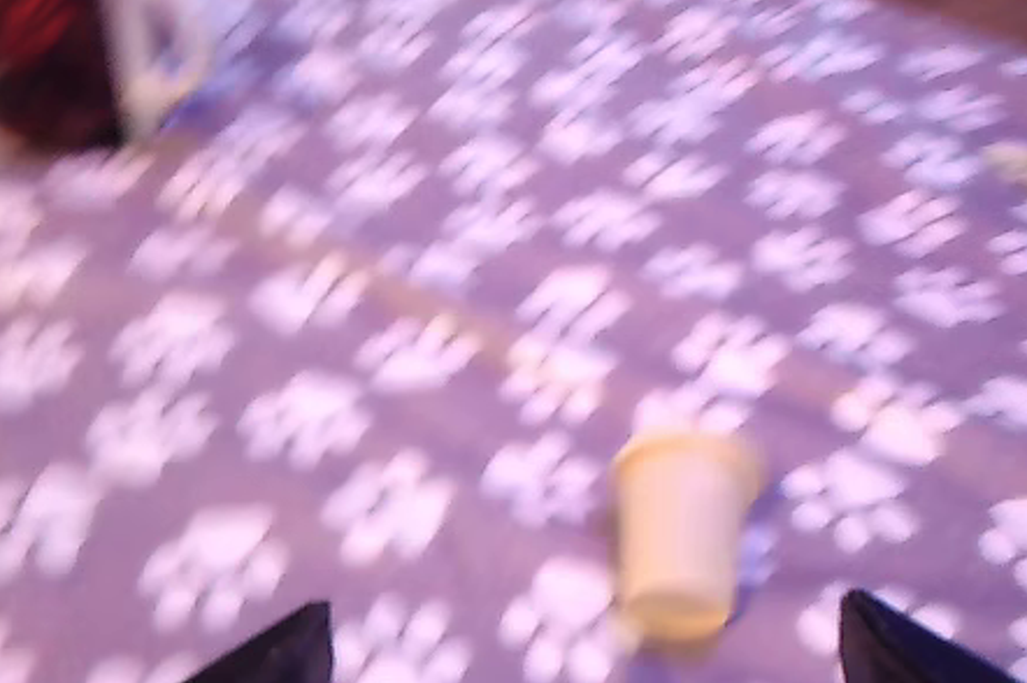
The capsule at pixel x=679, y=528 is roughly three centimetres across.
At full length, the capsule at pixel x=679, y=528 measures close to five centimetres.
